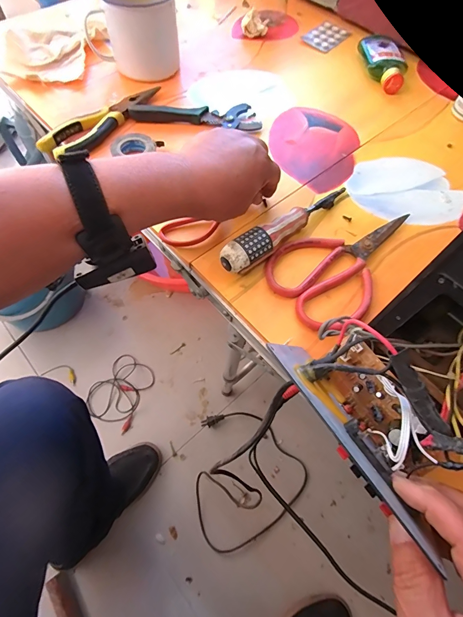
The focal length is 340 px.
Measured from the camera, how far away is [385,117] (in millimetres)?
485

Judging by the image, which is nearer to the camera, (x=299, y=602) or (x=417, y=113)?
(x=417, y=113)

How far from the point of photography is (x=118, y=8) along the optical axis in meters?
0.442

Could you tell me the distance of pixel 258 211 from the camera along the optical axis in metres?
0.398

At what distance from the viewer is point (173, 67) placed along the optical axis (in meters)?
0.520

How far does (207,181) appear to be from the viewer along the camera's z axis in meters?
0.282

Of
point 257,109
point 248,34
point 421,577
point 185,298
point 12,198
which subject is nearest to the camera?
point 421,577

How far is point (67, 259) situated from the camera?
255 millimetres

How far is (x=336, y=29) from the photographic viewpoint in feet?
1.932

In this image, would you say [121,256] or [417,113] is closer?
[121,256]

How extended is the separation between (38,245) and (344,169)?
0.371 meters

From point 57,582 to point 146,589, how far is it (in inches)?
6.46

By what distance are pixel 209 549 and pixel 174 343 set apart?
1.526 ft

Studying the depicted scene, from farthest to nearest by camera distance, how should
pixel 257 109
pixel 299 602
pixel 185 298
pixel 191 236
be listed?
1. pixel 185 298
2. pixel 299 602
3. pixel 257 109
4. pixel 191 236

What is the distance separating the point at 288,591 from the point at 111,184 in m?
0.777

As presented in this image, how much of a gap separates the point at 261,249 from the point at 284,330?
84 millimetres

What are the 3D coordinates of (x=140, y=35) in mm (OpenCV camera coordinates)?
(-128, -383, 475)

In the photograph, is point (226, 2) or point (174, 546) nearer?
point (226, 2)

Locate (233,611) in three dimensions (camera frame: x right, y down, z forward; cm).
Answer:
(0.3, 56.9, 63.6)

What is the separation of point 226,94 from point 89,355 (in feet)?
2.258

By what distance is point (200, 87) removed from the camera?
51.1 centimetres

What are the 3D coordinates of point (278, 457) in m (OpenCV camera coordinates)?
(0.107, 0.340, 0.774)

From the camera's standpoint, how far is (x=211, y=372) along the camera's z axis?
0.862 metres
